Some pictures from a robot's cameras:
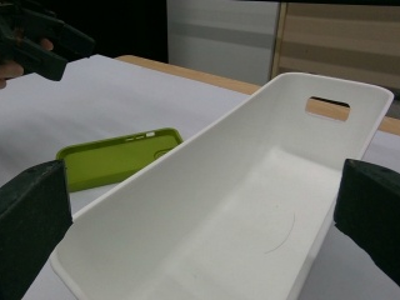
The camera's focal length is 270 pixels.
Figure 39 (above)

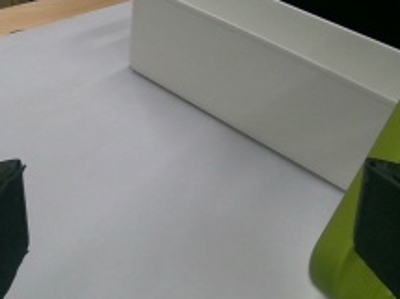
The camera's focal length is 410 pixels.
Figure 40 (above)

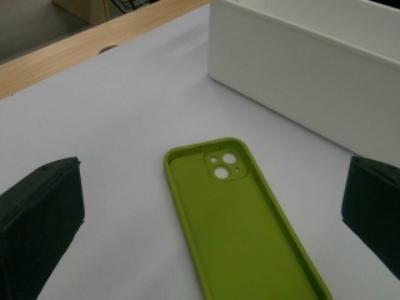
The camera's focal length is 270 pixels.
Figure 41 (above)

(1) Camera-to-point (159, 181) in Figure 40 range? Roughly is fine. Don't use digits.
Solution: Thirty-one centimetres.
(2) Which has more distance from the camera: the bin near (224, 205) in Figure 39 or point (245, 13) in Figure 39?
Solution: Point (245, 13) in Figure 39.
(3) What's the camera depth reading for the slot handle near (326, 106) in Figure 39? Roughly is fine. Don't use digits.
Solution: Forty-eight centimetres.
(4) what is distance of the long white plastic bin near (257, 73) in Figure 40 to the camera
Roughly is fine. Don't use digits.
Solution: Thirty-four centimetres.
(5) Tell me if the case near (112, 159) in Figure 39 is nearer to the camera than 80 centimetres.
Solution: Yes.
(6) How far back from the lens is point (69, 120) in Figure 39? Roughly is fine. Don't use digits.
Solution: Forty-one centimetres.
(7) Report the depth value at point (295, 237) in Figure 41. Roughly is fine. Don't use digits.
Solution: Twenty centimetres.
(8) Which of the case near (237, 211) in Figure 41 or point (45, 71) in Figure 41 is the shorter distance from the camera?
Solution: The case near (237, 211) in Figure 41.
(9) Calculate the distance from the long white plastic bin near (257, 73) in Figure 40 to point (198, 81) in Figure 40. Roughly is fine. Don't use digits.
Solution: Six centimetres.
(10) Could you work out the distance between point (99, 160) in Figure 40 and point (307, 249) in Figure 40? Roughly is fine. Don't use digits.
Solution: Seventeen centimetres.
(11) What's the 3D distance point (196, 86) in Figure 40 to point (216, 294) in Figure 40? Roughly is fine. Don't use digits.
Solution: Twenty centimetres.
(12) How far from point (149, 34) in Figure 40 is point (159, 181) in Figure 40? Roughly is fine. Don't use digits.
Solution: Fifteen centimetres.
